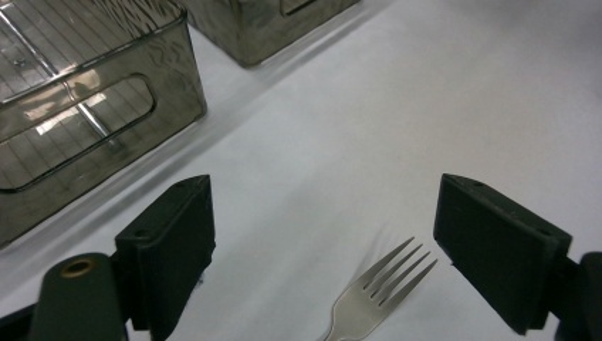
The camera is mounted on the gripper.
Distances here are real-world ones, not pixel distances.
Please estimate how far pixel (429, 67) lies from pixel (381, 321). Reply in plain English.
Around 20.4 centimetres.
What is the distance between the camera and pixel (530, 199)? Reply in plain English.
I'd estimate 20.5 centimetres.
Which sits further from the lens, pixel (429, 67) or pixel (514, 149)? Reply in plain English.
Pixel (429, 67) is further.
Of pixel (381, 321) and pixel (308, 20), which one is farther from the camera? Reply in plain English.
The more distant is pixel (308, 20).
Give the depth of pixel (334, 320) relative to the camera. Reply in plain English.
16.1 centimetres from the camera.
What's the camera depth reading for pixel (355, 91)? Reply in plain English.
23.9 centimetres.
